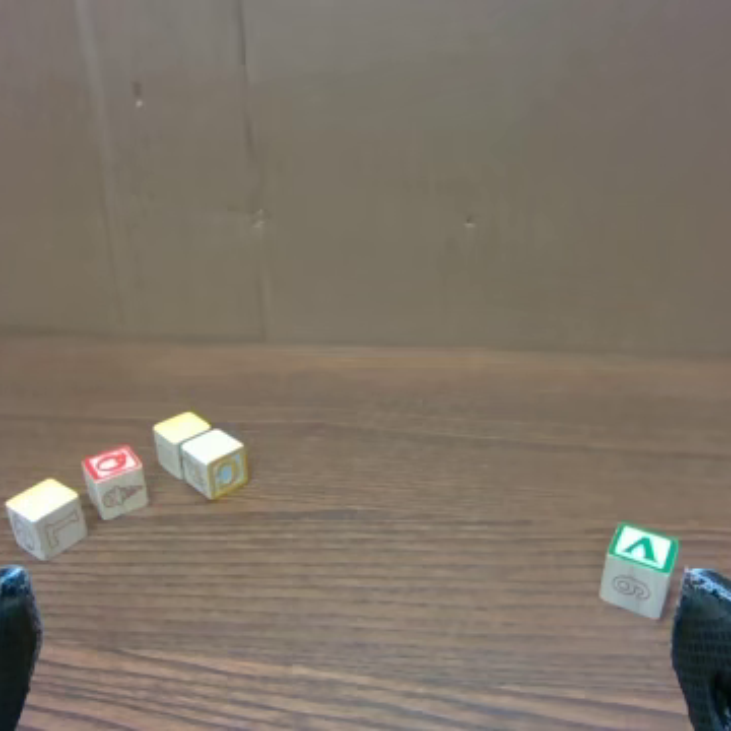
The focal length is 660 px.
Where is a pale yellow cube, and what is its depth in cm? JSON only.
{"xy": [45, 516], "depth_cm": 36.9}
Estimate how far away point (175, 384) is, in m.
0.575
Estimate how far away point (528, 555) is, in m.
0.373
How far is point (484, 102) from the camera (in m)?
0.542
